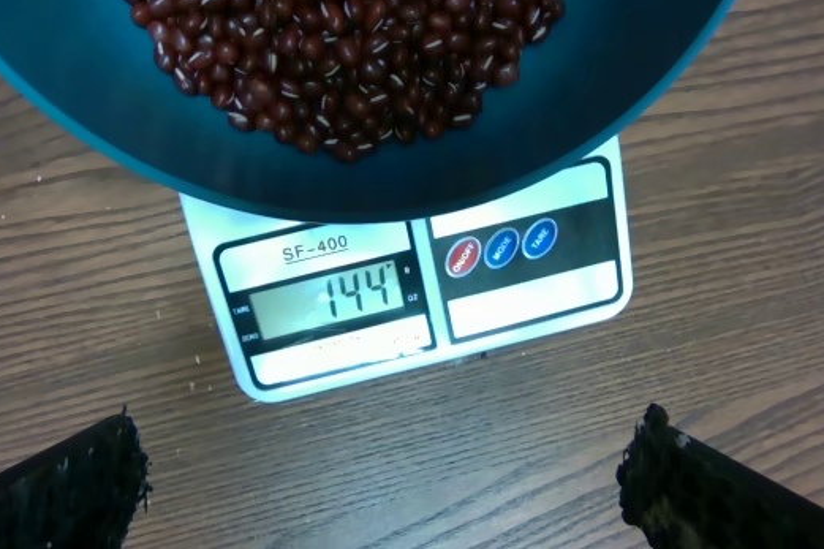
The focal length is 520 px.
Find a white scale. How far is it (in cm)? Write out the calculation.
Location: (353, 302)
Opposite edges: (211, 301), (628, 245)
Size in the image = √((628 - 211)² + (301 - 245)²) = 421 px
Actual size ≈ 15.2 cm
Distance from the camera = focal length · actual size / size in the image = 520 · 15.2 / 421 = 18.8 cm
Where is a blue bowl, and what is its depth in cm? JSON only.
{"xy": [51, 27], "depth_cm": 10.9}
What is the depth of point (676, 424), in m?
0.219
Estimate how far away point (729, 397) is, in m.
0.220
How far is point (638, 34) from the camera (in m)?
0.120
